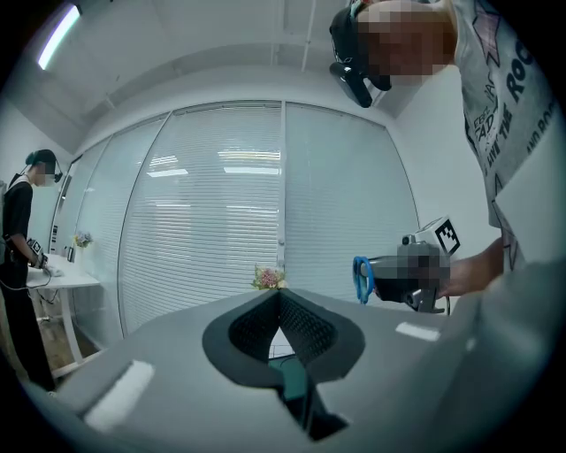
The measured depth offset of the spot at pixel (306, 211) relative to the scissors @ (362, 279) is 55.5 cm.
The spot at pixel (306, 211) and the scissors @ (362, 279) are 57.9 cm apart.
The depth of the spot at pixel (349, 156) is 87.6 cm.
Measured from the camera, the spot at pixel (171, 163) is 75.5 cm away.
